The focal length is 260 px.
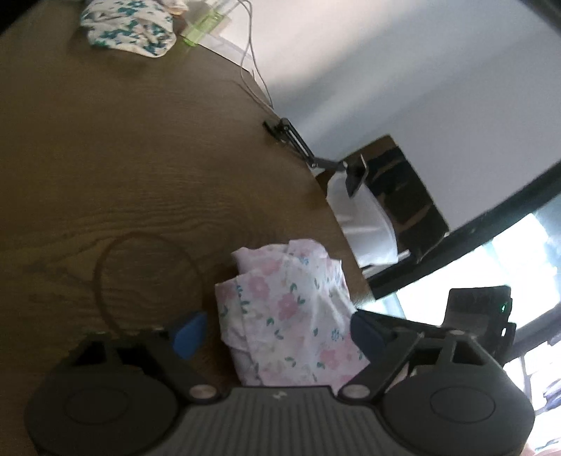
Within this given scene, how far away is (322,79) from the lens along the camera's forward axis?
28.71 inches

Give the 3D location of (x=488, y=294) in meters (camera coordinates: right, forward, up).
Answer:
(0.211, 0.203, -0.042)

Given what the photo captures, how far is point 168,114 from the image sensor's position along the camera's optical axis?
0.231 meters

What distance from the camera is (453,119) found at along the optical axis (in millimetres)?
882

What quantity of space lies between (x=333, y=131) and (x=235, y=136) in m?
0.844

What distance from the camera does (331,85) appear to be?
0.770m

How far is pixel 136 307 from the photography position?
12.5cm

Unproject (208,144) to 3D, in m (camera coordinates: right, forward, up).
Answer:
(-0.078, 0.258, 0.117)

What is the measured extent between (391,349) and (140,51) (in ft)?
1.369

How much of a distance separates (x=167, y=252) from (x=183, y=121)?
0.169 m

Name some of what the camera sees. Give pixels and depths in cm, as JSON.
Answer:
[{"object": "crumpled garment", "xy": [291, 316], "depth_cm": 16.2}, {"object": "bench", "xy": [123, 168], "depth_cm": 16.0}]

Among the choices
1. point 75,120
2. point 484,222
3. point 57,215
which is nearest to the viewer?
point 57,215

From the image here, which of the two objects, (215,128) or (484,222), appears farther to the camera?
(484,222)

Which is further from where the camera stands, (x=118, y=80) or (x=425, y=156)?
(x=425, y=156)

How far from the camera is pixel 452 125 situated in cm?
89.3

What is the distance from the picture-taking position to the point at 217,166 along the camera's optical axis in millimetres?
250

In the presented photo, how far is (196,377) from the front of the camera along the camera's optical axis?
6.5cm

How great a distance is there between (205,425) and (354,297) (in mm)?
309
